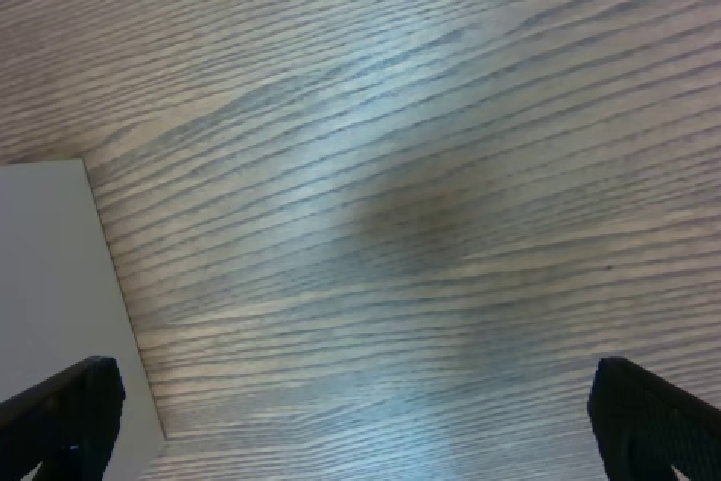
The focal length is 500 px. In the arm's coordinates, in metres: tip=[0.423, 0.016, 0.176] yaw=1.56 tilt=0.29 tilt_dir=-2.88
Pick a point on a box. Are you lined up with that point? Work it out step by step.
Box: at (6, 219)
Spot straight below the gripper: (376, 220)
Offset right in the picture ≈ -0.167 m
Offset up in the picture ≈ 0.009 m
Picture right, in the arm's axes = (cos(yaw), sin(yaw)) = (cos(1.56), sin(1.56)) = (0.011, 1.000)
Picture up, in the arm's axes = (-sin(yaw), cos(yaw)) = (-1.000, 0.011)
Move = offset right · picture right + offset up · picture up = -0.167 · (0.011, 1.000) + 0.009 · (-1.000, 0.011) = (-0.011, -0.167) m
New position = tip + move = (0.423, 0.016) + (-0.011, -0.167) = (0.412, -0.151) m
Distance to move = √((-0.011)² + (-0.167)²) = 0.167 m
Lined up (within 0.02 m)? 0.167 ≥ 0.02, so no
